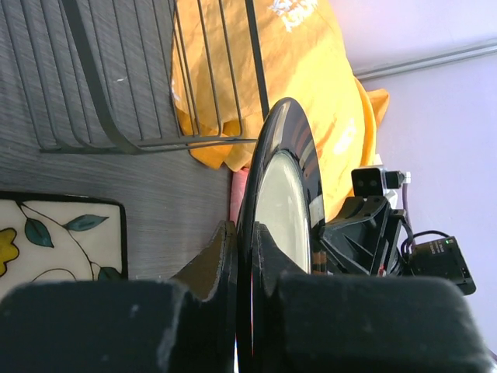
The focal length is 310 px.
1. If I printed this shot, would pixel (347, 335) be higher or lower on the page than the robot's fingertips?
lower
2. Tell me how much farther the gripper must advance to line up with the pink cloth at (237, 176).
25.5 centimeters
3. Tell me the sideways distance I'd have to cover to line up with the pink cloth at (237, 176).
left: 1.4 centimeters
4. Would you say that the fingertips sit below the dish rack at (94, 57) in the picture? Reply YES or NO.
YES
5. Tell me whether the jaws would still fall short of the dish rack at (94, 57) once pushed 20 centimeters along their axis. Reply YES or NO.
NO
